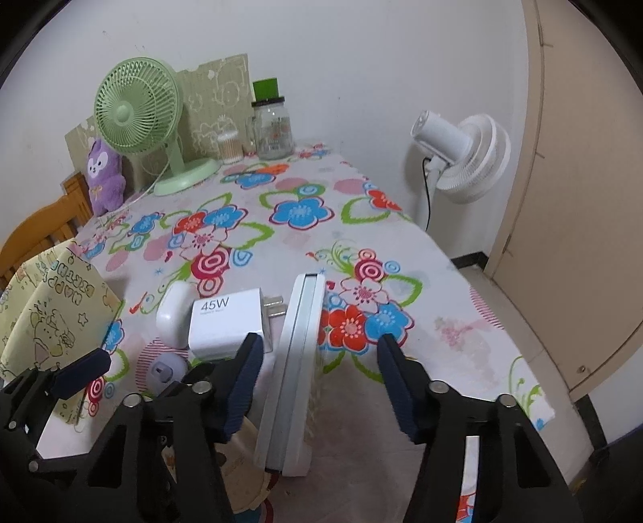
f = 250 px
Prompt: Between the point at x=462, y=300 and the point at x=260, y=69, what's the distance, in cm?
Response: Straight line: 65.4 cm.

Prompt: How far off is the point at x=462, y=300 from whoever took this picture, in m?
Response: Its depth is about 0.186 m.

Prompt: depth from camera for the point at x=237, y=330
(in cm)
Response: That's 15.5 cm.

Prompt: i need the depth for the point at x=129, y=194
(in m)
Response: The depth is 0.528 m.

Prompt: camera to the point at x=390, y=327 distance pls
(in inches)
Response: Approximately 6.9 in.

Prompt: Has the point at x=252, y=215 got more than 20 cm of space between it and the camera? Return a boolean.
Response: True

